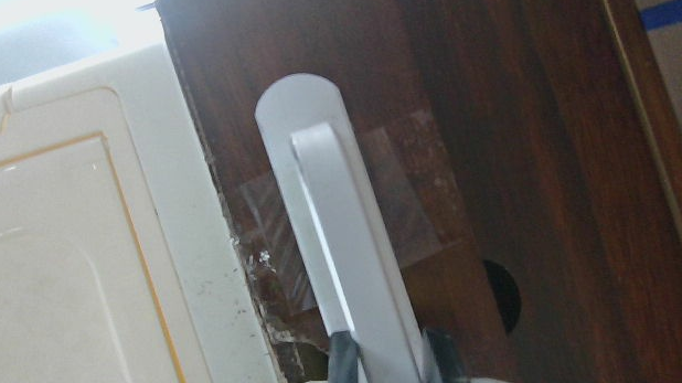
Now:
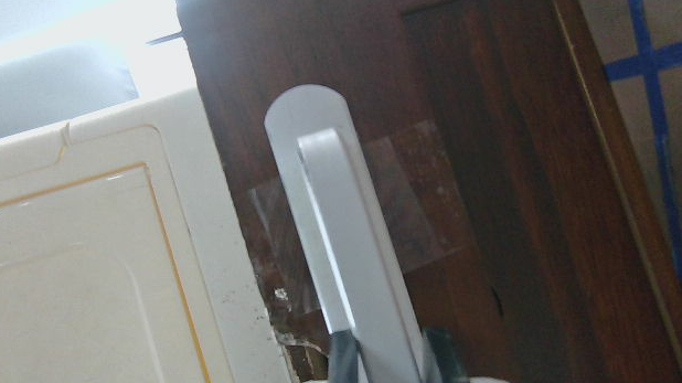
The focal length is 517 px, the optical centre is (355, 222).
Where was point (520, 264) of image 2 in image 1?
[541, 245]
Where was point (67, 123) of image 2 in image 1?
[10, 86]
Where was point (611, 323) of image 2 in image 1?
[645, 312]
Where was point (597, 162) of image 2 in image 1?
[631, 126]
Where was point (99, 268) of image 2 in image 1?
[54, 257]
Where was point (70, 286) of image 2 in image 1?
[20, 278]
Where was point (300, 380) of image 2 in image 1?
[290, 380]
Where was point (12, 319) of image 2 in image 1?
out of view
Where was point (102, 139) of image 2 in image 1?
[50, 105]
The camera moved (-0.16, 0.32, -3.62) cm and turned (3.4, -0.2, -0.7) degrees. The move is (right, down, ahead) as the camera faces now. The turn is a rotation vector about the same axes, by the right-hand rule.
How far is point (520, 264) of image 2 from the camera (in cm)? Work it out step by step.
In image 1: (541, 245)
Lens distortion: small
Without the rotation = (541, 245) rotated by (-3.4, 0.2, 0.7) degrees = (543, 278)
Disparity in x = 543 − 520 = 23 px
Pixels from centre = 543 − 355 = 188 px
Depth = (focal length × move right − pixels from centre × move ahead) / disparity = (517 × (-0.16) − 188 × (-3.62)) / 23 = (-82.72 − (-680.56)) / 23 = 597.84 / 23 = 26.0 cm
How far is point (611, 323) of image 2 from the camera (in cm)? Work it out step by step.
In image 1: (645, 312)
Lens distortion: small
Without the rotation = (645, 312) rotated by (-3.4, 0.2, 0.7) degrees = (650, 348)
Disparity in x = 650 − 611 = 39 px
Pixels from centre = 650 − 355 = 295 px
Depth = (focal length × move right − pixels from centre × move ahead) / disparity = (517 × (-0.16) − 295 × (-3.62)) / 39 = (-82.72 − (-1067.9)) / 39 = 985.18 / 39 = 25.3 cm
